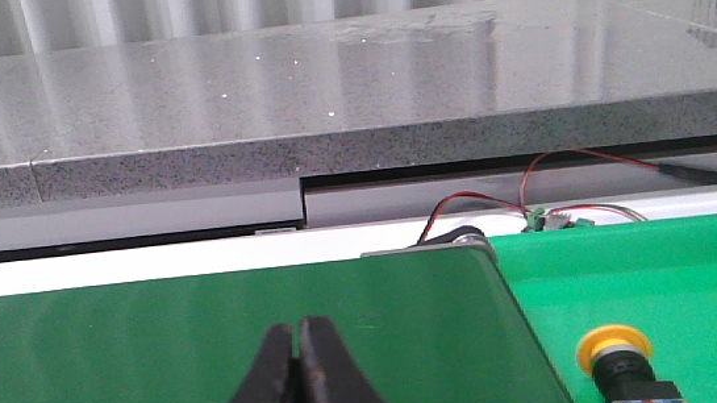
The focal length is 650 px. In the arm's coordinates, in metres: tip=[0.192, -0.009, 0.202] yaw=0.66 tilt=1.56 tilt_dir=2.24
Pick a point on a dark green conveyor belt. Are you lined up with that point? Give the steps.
Dark green conveyor belt: pixel (191, 368)
Spot straight below the gripper: below the picture
Offset right in the picture ~ -0.071 m
Offset up in the picture ~ 0.173 m
Picture right, in the arm's axes = (cos(yaw), sin(yaw)) = (cos(0.66), sin(0.66)) = (0.790, 0.613)
Picture up, in the arm's axes = (-sin(yaw), cos(yaw)) = (-0.613, 0.790)
Move = offset right * picture right + offset up * picture up = -0.071 * (0.790, 0.613) + 0.173 * (-0.613, 0.790) = (-0.162, 0.093) m
Goal = tip + move = (0.192, -0.009) + (-0.162, 0.093) = (0.030, 0.084) m
Length of the move = sqrt((-0.162)**2 + 0.093**2) = 0.187 m
Lined up (within 0.02 m)? 0.187 >= 0.02, so no
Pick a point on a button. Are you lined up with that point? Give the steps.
Button: pixel (642, 401)
Spot straight below the gripper: below the picture
Offset right in the picture ~ 0.147 m
Offset up in the picture ~ 0.167 m
Picture right, in the arm's axes = (cos(yaw), sin(yaw)) = (cos(0.66), sin(0.66)) = (0.790, 0.613)
Picture up, in the arm's axes = (-sin(yaw), cos(yaw)) = (-0.613, 0.790)
Move = offset right * picture right + offset up * picture up = 0.147 * (0.790, 0.613) + 0.167 * (-0.613, 0.790) = (0.014, 0.222) m
Goal = tip + move = (0.192, -0.009) + (0.014, 0.222) = (0.206, 0.213) m
Length of the move = sqrt(0.014**2 + 0.222**2) = 0.222 m
Lined up (within 0.02 m)? 0.222 >= 0.02, so no
